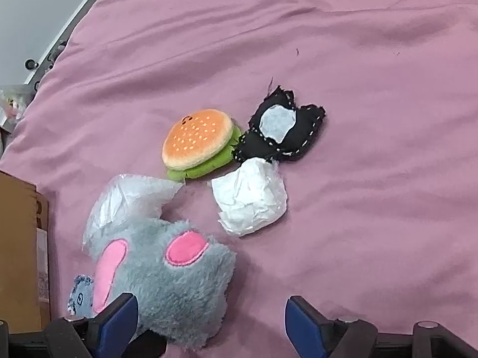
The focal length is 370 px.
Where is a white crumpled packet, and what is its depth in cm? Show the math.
Location: (252, 198)
Endpoints: (218, 212), (282, 180)
Span in the image = sqrt((282 - 218)**2 + (212 - 180)**2) = 72 px
Actual span ~ 4.4 cm
Depth = focal length * actual span / span in the image = 370 * 4.4 / 72 = 22.6 cm
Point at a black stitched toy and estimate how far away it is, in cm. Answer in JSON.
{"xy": [282, 129], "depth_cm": 24.1}
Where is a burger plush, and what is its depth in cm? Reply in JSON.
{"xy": [200, 144], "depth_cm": 25.7}
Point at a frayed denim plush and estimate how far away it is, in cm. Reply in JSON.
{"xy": [81, 295], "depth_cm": 27.7}
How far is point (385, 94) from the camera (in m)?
0.223
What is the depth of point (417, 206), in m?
0.191
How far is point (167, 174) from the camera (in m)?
0.289
